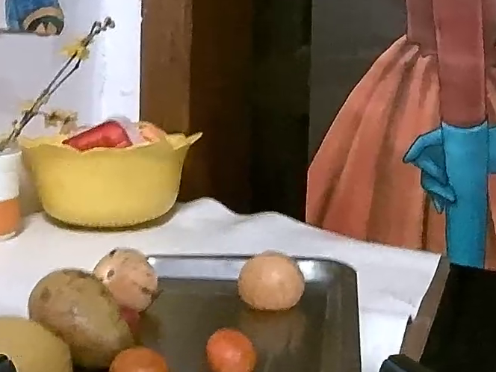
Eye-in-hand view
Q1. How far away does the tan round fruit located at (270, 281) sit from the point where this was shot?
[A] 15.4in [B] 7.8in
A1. [A]

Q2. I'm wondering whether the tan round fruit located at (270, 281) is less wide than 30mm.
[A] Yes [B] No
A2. [B]

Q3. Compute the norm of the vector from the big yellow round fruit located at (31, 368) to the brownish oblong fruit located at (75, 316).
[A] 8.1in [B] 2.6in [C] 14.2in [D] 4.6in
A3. [B]

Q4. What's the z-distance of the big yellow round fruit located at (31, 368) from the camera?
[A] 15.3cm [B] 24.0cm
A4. [B]

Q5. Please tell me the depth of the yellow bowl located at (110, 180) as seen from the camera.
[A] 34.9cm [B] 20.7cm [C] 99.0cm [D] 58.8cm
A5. [D]

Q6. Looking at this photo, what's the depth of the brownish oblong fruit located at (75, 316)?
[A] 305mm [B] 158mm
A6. [A]

